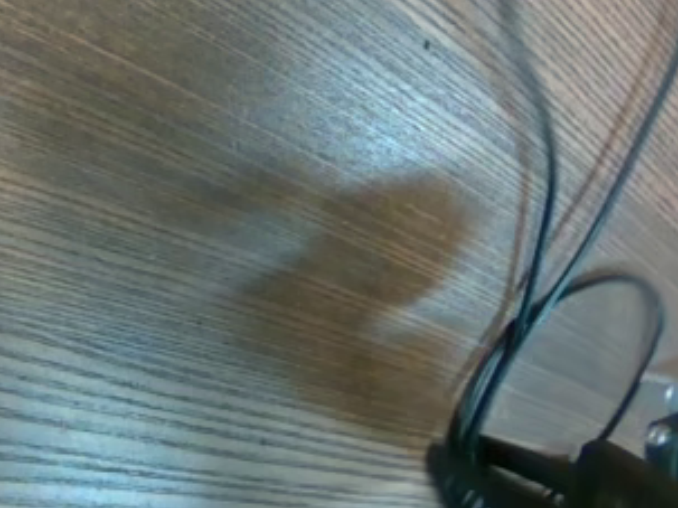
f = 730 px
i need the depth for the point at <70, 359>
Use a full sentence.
The point at <70, 359> lies at roughly 0.191 metres from the camera.
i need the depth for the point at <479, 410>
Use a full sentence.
The point at <479, 410> lies at roughly 0.323 metres from the camera.
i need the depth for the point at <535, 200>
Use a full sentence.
The point at <535, 200> lies at roughly 0.279 metres from the camera.
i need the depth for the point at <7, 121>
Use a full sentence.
The point at <7, 121> lies at roughly 0.153 metres from the camera.
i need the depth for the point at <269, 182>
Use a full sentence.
The point at <269, 182> lies at roughly 0.203 metres from the camera.
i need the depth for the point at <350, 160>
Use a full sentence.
The point at <350, 160> lies at roughly 0.217 metres from the camera.
